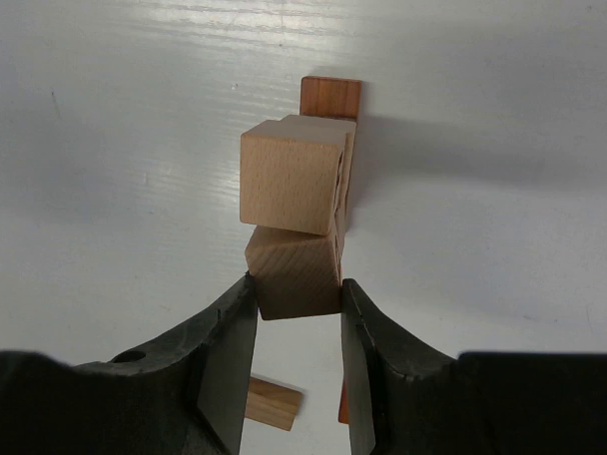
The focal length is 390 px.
> With y pointing up, when moving the mouse from the reddish-brown block @ (330, 97) to the tan wooden block @ (298, 274), is the vertical offset negative or positive?
negative
> If y increases upward from the bottom of the image, is the y of the lighter tan cube @ (291, 184) minus the y of the tan wooden block @ (298, 274) negative or positive?
positive
> If the lighter tan cube @ (291, 184) and the reddish-brown block @ (330, 97) were lined up directly in front of the lens without changing how far each is from it, which would be at least partly hidden, the reddish-brown block @ (330, 97) or the lighter tan cube @ (291, 184)?
the reddish-brown block
